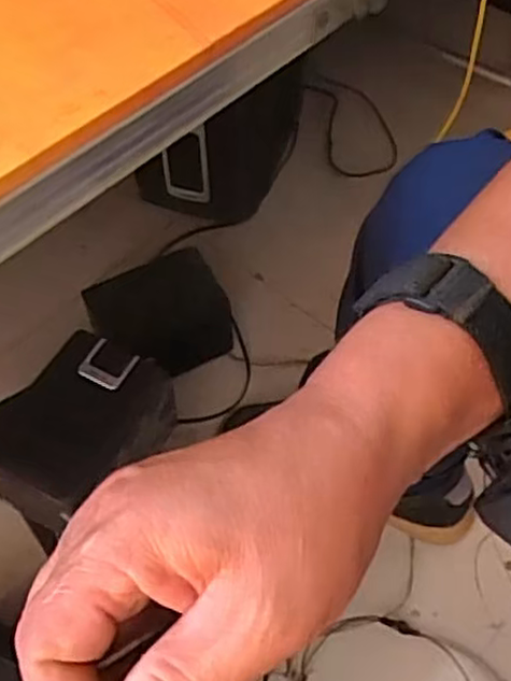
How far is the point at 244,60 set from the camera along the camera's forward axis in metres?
0.386

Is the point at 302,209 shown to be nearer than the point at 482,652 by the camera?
No

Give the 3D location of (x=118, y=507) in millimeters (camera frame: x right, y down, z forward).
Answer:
(-39, 48, 217)

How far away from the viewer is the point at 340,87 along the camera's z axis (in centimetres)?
101.2

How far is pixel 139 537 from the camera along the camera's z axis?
21.1cm

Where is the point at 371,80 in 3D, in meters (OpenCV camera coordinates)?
(0.162, -0.363, 1.024)

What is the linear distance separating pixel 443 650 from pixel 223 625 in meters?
0.572

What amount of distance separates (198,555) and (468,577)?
58.8 cm

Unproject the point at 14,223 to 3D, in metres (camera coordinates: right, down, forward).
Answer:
(-0.108, -0.053, 0.334)

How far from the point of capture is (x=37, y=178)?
0.322m

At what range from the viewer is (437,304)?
253 mm

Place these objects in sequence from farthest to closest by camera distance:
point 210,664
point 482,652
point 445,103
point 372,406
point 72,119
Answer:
point 445,103 > point 482,652 > point 72,119 > point 372,406 > point 210,664

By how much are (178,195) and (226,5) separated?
0.615 m

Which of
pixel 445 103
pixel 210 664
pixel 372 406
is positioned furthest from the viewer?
pixel 445 103

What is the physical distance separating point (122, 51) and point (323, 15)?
132mm

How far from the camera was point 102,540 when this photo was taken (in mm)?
213

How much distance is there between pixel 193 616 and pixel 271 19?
0.976 ft

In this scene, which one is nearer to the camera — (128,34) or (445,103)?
(128,34)

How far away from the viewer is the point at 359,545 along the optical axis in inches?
8.71

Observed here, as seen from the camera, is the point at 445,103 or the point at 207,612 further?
the point at 445,103

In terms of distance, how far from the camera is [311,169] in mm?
1066

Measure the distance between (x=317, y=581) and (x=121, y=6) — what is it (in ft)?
0.995

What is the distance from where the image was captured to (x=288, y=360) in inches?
35.12
